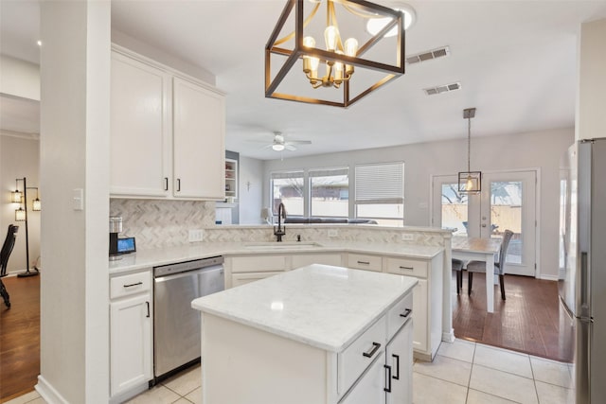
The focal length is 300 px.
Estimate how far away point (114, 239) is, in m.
2.218
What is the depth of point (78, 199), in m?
1.818
